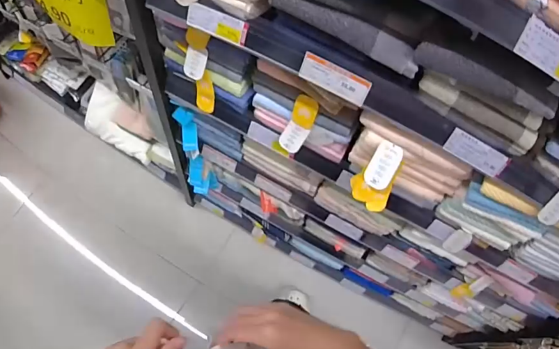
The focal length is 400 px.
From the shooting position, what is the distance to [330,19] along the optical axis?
42.8 cm

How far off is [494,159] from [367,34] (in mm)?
247

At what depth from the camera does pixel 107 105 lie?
4.200 ft

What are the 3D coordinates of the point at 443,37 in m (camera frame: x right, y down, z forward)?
(0.186, -0.139, 0.389)

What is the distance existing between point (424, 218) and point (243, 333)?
1.574 feet

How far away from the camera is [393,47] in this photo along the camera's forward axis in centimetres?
42.2

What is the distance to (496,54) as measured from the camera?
1.215ft

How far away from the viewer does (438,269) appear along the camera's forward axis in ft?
2.936

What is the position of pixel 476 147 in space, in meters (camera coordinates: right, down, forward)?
(0.267, -0.024, 0.484)

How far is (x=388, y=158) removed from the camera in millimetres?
565

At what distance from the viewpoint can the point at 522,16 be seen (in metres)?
0.304

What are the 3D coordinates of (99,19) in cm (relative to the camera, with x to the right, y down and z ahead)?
(-39.5, -33.9, 76.0)

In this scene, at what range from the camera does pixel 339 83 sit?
507 mm

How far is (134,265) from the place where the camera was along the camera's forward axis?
2124mm
